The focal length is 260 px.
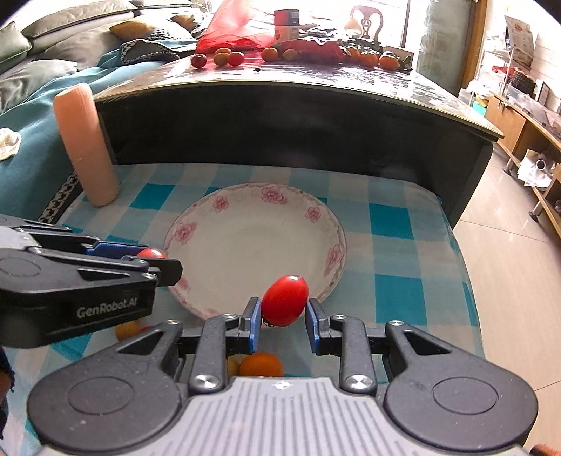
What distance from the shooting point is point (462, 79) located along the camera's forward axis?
1.739 metres

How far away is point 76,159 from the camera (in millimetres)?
261

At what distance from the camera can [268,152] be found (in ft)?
1.182

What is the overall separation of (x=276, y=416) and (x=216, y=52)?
20.60 inches

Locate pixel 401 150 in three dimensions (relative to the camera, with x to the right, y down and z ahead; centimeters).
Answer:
(16.6, -13.0, 31.8)

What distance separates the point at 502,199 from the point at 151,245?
137.6cm

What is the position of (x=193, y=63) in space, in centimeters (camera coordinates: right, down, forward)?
(-15.2, -31.2, 35.2)

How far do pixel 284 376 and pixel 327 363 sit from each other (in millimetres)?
39

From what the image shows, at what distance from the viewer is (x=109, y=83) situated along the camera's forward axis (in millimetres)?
359

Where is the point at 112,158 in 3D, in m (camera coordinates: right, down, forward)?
(-0.321, -0.162, 0.401)

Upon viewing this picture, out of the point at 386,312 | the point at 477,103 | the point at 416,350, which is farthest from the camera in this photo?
the point at 477,103

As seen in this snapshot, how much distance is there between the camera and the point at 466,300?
0.235 meters

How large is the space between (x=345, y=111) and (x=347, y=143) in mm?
48

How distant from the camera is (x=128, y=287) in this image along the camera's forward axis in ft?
0.289

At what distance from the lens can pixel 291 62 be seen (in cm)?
39.9

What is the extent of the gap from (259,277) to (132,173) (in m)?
0.314

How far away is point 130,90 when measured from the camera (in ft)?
0.954

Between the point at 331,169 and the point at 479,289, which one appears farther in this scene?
the point at 479,289

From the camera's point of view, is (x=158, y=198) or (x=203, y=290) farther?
(x=158, y=198)

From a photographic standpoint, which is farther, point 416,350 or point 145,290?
point 145,290

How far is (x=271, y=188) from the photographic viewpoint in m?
0.309

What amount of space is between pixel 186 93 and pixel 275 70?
5.21 inches

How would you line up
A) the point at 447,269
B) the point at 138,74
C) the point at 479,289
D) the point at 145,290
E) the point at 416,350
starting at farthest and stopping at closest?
the point at 479,289 > the point at 138,74 > the point at 447,269 > the point at 145,290 > the point at 416,350
